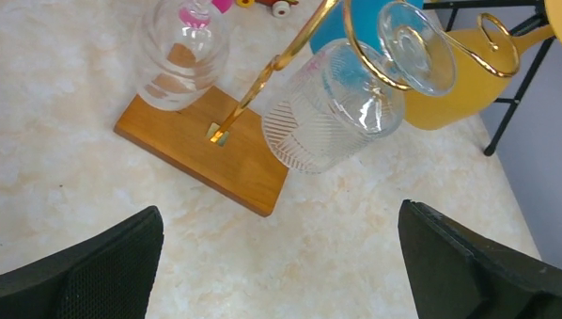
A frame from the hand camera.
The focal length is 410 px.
The range from the camera to the spot at pixel (369, 84) is 23cm.
The estimated depth of the spot at pixel (78, 65) from the camera is 48cm.
The depth of the spot at pixel (517, 121) is 86cm.
The estimated depth of the spot at pixel (388, 177) from the camera is 66cm.
